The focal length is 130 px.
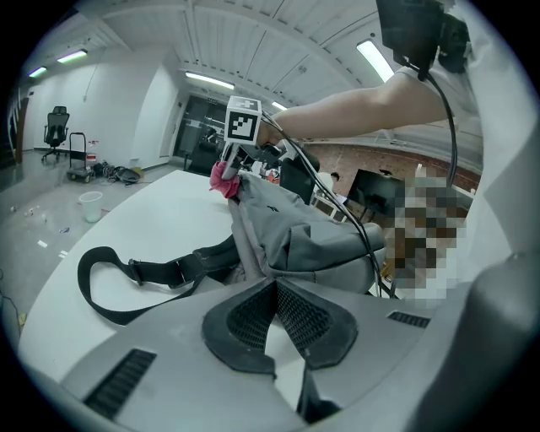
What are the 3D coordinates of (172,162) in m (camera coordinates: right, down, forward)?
(-3.705, -1.939, 3.785)

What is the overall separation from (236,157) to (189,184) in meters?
0.316

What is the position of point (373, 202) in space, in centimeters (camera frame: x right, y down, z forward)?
(199.0, -24.3, 216.7)

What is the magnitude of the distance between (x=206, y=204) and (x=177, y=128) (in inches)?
207.59

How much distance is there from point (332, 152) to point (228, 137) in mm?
4498

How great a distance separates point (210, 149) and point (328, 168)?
3.423 m

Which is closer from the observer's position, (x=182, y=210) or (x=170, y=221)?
(x=170, y=221)

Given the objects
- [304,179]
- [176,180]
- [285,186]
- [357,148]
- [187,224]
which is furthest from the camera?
[357,148]

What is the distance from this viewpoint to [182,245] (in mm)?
187

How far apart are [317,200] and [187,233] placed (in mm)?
4068

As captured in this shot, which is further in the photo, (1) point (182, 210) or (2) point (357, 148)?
(2) point (357, 148)

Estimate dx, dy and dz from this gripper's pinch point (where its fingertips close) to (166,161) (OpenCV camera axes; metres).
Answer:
(-3.678, -1.897, 3.339)

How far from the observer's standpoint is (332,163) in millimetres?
3689

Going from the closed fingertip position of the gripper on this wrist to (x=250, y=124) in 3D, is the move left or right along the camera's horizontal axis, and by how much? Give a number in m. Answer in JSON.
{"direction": "left", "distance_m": 0.050}

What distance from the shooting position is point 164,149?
3054 millimetres

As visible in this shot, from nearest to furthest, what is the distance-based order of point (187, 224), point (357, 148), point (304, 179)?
point (187, 224)
point (304, 179)
point (357, 148)

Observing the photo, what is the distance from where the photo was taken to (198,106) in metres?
3.350

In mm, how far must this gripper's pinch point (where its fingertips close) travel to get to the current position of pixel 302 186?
924

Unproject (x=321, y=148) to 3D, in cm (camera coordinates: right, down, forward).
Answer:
(177.5, -246.5, 422.0)

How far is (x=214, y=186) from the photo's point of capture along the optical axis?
12.62 inches

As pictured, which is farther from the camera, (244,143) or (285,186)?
(285,186)

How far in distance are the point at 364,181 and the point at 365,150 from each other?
1.154 meters

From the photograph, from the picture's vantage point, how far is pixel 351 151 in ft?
10.246

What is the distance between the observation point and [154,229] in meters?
0.186

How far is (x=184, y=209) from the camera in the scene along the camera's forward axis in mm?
287

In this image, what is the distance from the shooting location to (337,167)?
3.487 meters
